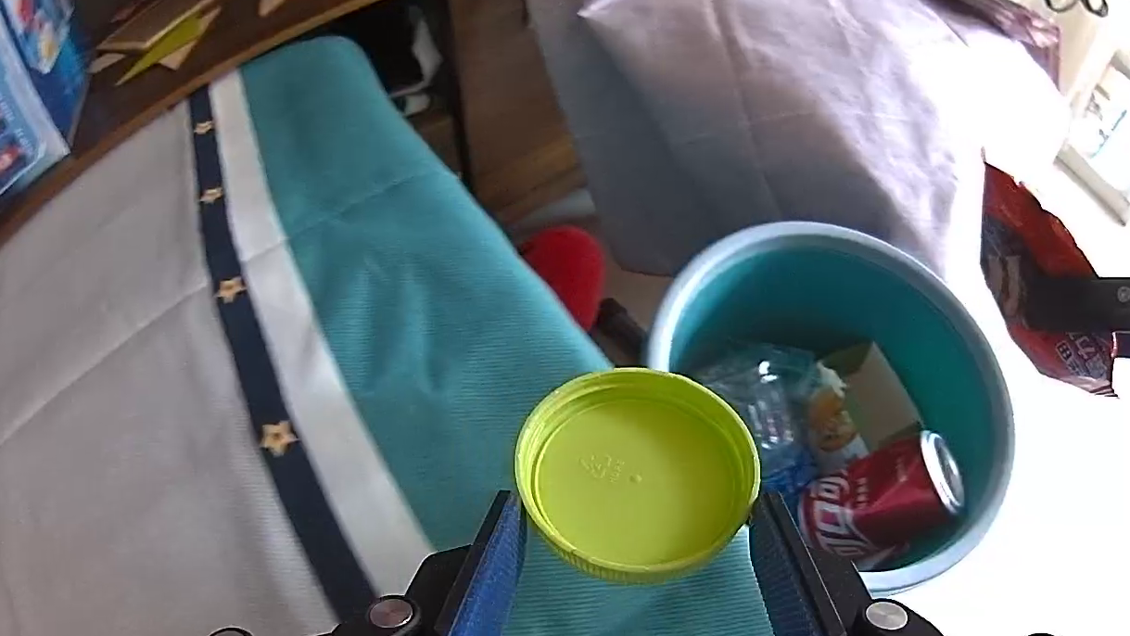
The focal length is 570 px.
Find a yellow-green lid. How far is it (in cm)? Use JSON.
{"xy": [638, 474], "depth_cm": 12.9}
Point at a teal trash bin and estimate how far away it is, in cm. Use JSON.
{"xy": [976, 358], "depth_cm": 33.0}
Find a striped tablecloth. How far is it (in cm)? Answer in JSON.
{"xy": [429, 321], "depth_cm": 23.5}
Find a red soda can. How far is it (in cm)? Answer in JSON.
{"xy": [883, 502], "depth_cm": 30.0}
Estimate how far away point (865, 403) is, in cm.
37.7
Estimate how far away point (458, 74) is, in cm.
49.6
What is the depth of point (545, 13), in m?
0.43
